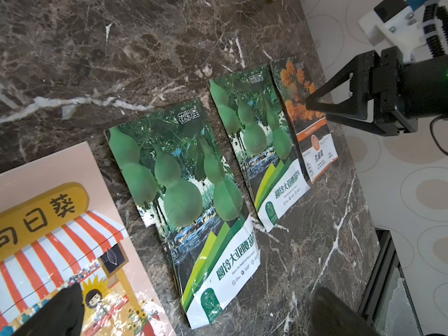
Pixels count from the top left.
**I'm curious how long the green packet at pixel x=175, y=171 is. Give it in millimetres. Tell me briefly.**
Roughly 174 mm at its longest.

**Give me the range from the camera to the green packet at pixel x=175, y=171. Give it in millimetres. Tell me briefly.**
219 mm.

